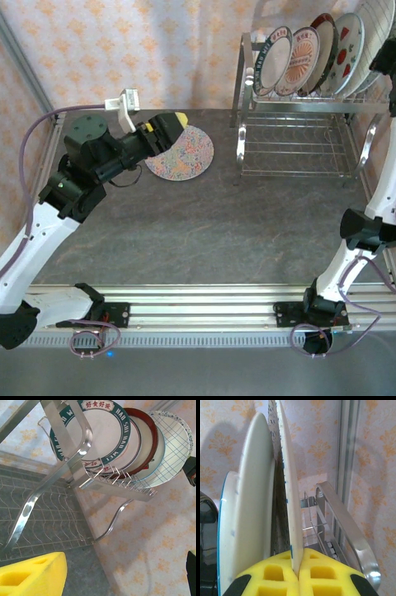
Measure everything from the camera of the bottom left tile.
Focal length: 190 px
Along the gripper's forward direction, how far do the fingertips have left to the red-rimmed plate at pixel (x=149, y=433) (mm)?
Around 427mm to go.
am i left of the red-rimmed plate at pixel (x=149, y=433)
Yes.
